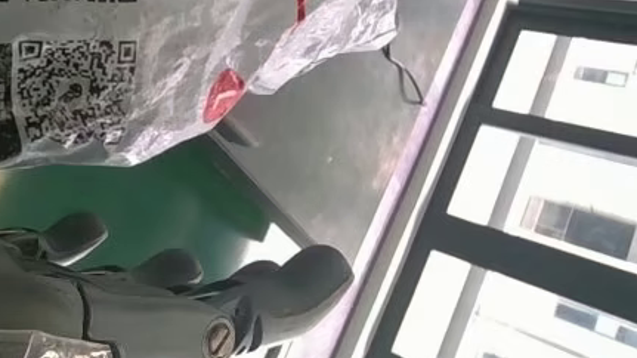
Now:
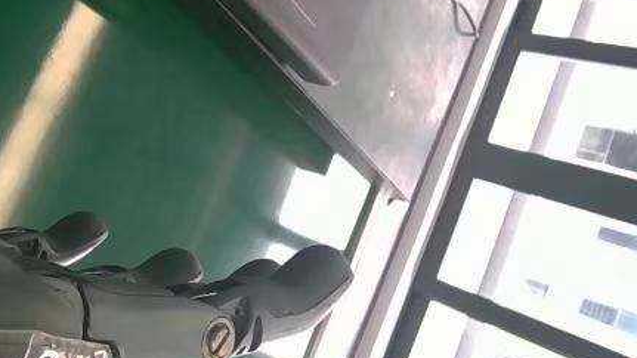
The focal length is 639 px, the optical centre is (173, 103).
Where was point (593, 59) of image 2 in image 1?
[551, 137]
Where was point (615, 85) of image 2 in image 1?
[572, 163]
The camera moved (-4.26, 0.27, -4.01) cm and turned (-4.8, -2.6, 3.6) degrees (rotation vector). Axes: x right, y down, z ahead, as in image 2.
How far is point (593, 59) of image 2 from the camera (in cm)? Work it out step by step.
Match in image 1: (551, 137)
Lens distortion: small
With the camera's turn undone = (551, 137) rotated by (4.8, 2.6, -3.6) degrees = (591, 58)
Disparity in x = 591 - 593 = -2 px, too small to triangulate
Depth ≈ 318.0 cm
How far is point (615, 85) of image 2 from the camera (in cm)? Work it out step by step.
Match in image 1: (572, 163)
Lens distortion: small
With the camera's turn undone = (572, 163) rotated by (4.8, 2.6, -3.6) degrees = (614, 84)
Disparity in x = 614 - 615 = -1 px, too small to triangulate
Depth ≈ 311.2 cm
